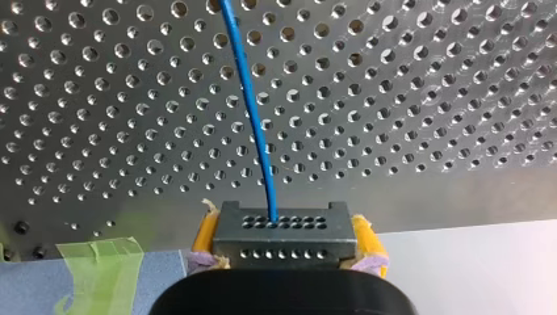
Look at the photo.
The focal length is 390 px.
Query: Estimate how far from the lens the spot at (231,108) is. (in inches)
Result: Roughly 10.4 inches
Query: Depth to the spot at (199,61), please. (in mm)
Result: Roughly 244 millimeters
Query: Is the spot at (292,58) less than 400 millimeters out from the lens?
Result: Yes
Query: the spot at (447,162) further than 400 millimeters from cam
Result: No
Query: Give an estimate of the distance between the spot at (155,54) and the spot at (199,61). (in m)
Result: Roughly 0.026 meters
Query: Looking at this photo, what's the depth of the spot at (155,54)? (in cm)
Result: Roughly 24.1 centimeters
